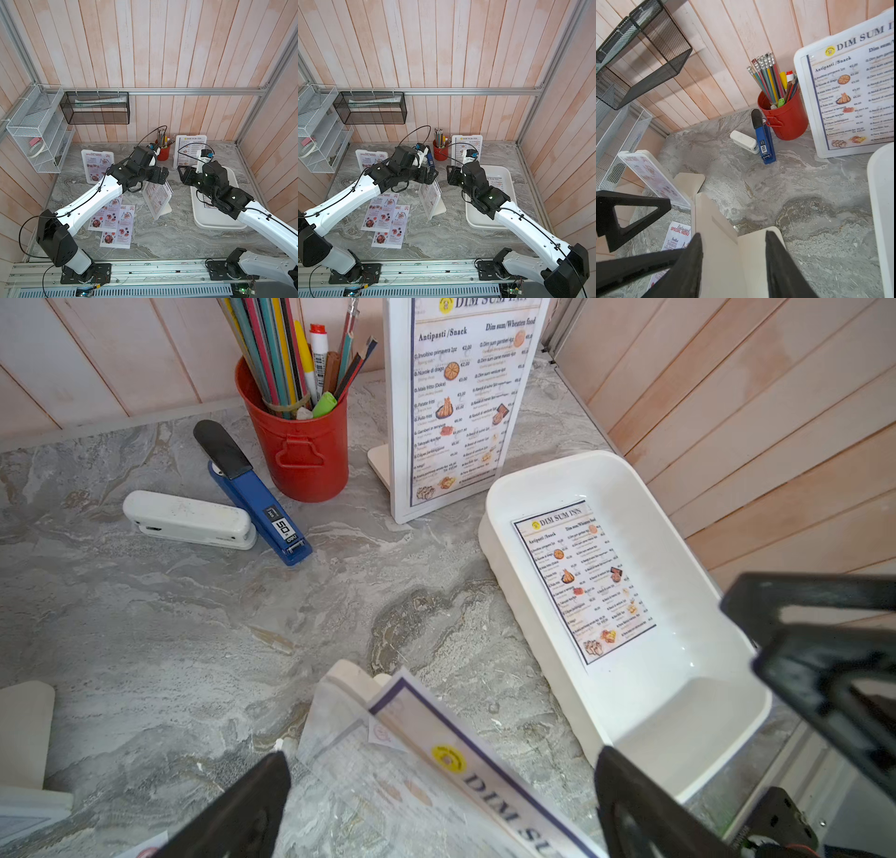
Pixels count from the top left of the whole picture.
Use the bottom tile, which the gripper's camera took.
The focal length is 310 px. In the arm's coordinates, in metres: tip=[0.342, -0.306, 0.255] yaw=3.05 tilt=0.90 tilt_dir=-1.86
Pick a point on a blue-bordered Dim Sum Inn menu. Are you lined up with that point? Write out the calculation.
Blue-bordered Dim Sum Inn menu: pixel (465, 771)
Going straight down, the gripper lands at: (428, 757)
Offset right in the image ≈ 0.012 m
Offset up in the image ≈ -0.005 m
Image right, in the arm's axes = (cos(yaw), sin(yaw)) = (cos(3.05), sin(3.05)) = (-0.996, 0.091)
Image up, in the arm's axes = (-sin(yaw), cos(yaw)) = (-0.091, -0.996)
Move = offset right × image right + offset up × image up = 0.012 × (-0.996, 0.091) + (-0.005) × (-0.091, -0.996) = (-0.011, 0.006) m
Target = tip + move = (0.342, -0.306) + (-0.011, 0.006) = (0.331, -0.300) m
Distance to move = √((-0.011)² + 0.006²) = 0.013 m
Lined up (within 0.02 m)? 0.013 < 0.02, so yes
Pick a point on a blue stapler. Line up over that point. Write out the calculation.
Blue stapler: pixel (257, 496)
Going straight down, the gripper lands at: (428, 757)
Offset right in the image ≈ -0.139 m
Offset up in the image ≈ 0.206 m
Image right, in the arm's axes = (cos(yaw), sin(yaw)) = (cos(3.05), sin(3.05)) = (-0.996, 0.091)
Image up, in the arm's axes = (-sin(yaw), cos(yaw)) = (-0.091, -0.996)
Move = offset right × image right + offset up × image up = -0.139 × (-0.996, 0.091) + 0.206 × (-0.091, -0.996) = (0.120, -0.218) m
Target = tip + move = (0.342, -0.306) + (0.120, -0.218) = (0.462, -0.524) m
Distance to move = √(0.120² + (-0.218)²) = 0.249 m
Already lined up (within 0.02 m)? 0.249 ≥ 0.02, so no
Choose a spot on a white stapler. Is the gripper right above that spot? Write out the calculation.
White stapler: pixel (190, 519)
Going straight down, the gripper lands at: (428, 757)
Offset right in the image ≈ -0.194 m
Offset up in the image ≈ 0.178 m
Image right, in the arm's axes = (cos(yaw), sin(yaw)) = (cos(3.05), sin(3.05)) = (-0.996, 0.091)
Image up, in the arm's axes = (-sin(yaw), cos(yaw)) = (-0.091, -0.996)
Move = offset right × image right + offset up × image up = -0.194 × (-0.996, 0.091) + 0.178 × (-0.091, -0.996) = (0.177, -0.195) m
Target = tip + move = (0.342, -0.306) + (0.177, -0.195) = (0.519, -0.501) m
Distance to move = √(0.177² + (-0.195)²) = 0.263 m
Lined up (within 0.02 m)? 0.263 ≥ 0.02, so no
